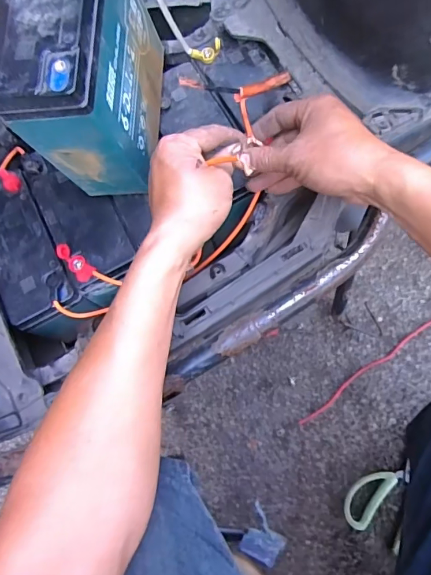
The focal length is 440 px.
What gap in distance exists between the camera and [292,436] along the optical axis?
708mm

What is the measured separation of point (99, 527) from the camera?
269mm

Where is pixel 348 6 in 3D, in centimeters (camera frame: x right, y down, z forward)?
(11.2, -23.6, 35.7)

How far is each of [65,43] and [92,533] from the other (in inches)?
12.49

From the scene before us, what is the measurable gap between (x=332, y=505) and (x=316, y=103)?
1.942 feet

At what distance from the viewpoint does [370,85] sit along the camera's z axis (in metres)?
0.402

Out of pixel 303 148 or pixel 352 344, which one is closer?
pixel 303 148

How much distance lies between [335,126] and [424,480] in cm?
38.4

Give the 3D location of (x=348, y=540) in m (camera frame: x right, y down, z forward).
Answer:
(0.200, 0.376, 0.661)

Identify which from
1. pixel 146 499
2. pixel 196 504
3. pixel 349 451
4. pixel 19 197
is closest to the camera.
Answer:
pixel 146 499

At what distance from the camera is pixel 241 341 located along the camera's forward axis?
0.398 meters

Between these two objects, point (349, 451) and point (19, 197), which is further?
point (349, 451)

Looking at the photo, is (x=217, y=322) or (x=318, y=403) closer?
(x=217, y=322)

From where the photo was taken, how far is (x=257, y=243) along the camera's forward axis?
0.436 meters

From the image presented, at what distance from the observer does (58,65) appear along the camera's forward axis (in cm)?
30.8

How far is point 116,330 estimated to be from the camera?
316 millimetres

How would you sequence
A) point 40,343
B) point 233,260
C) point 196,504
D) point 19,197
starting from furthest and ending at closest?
1. point 40,343
2. point 19,197
3. point 233,260
4. point 196,504

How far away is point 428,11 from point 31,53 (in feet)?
0.937

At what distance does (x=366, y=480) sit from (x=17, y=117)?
661mm

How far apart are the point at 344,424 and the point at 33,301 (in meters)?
0.501

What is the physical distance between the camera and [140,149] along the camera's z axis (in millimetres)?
421

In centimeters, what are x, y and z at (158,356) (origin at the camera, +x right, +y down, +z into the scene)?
(-4.1, 5.0, 32.8)

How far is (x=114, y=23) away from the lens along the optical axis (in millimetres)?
363
